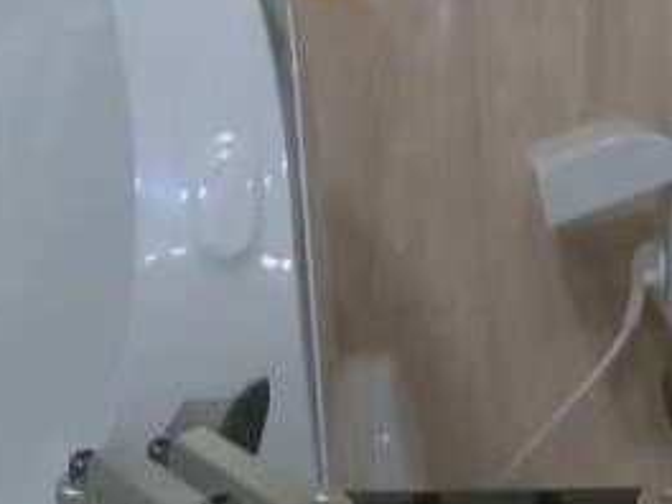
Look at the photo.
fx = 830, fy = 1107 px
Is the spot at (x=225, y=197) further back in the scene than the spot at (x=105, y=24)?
no
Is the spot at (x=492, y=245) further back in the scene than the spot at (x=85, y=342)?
yes
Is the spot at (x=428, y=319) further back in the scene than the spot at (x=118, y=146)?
yes
